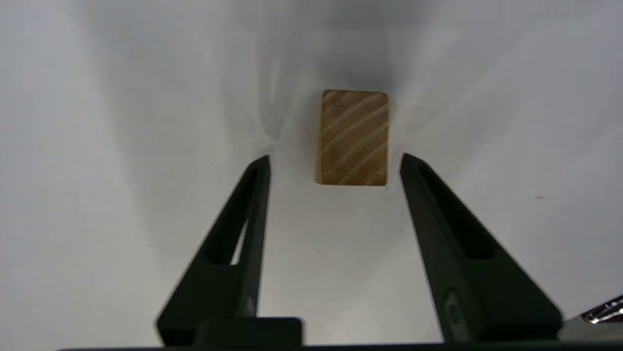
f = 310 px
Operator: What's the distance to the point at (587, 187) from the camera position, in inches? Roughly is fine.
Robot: Its depth is about 6 in.
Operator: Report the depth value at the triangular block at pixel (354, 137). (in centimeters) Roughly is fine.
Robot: Roughly 11 cm.
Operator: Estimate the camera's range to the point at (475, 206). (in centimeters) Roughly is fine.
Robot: 17 cm.
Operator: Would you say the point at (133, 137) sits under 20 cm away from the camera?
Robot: Yes
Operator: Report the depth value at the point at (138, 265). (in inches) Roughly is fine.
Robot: I'd estimate 8 in.
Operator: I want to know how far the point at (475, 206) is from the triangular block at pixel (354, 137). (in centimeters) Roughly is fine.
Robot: About 10 cm, straight-line.
